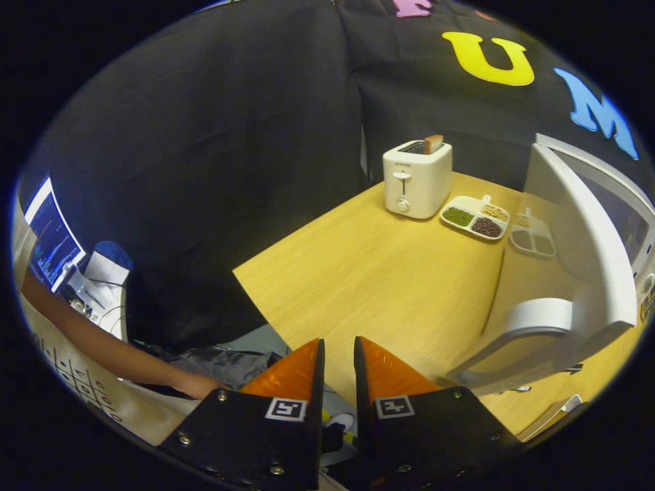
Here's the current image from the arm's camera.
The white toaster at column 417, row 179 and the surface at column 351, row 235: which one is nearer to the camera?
white toaster at column 417, row 179
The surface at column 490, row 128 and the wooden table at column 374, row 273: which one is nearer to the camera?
wooden table at column 374, row 273
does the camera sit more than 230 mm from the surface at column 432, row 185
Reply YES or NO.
YES
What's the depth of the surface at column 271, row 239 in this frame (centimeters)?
86.5
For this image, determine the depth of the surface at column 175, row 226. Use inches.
24.2
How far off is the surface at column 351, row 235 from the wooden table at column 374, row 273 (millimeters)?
133
